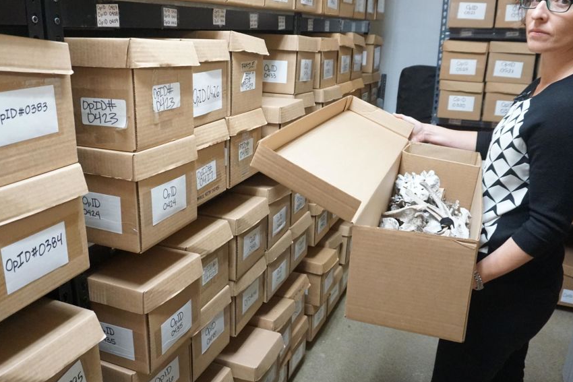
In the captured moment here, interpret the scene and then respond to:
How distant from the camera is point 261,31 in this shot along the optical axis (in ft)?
6.14

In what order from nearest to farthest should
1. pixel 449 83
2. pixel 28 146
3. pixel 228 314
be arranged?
pixel 28 146 → pixel 228 314 → pixel 449 83

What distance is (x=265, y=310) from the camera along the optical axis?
184cm

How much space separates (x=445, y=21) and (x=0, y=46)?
2.57 metres

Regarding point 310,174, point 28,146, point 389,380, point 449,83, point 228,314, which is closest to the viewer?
point 28,146

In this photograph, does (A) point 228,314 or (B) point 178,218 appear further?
(A) point 228,314

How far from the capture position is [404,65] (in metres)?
3.38

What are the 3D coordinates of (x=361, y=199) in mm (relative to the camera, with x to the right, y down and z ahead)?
(159, 17, 1018)

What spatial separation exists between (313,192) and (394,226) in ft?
0.76

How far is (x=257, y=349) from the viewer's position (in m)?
1.63

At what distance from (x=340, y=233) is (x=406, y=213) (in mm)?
1473

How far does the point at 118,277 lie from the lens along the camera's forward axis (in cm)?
106

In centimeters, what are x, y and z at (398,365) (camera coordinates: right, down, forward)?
(51, 79, 220)

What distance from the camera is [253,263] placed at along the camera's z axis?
1.60m

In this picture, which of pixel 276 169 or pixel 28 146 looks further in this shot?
pixel 276 169

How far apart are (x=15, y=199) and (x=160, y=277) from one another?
412mm

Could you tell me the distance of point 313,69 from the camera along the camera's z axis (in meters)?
1.95

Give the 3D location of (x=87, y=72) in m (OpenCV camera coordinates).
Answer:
(-0.39, -0.23, 0.93)

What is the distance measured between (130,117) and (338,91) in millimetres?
1408

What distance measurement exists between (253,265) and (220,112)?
22.0 inches

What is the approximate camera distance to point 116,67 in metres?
0.90

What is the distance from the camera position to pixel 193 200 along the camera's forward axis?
1163mm

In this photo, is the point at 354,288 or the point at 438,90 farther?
the point at 438,90
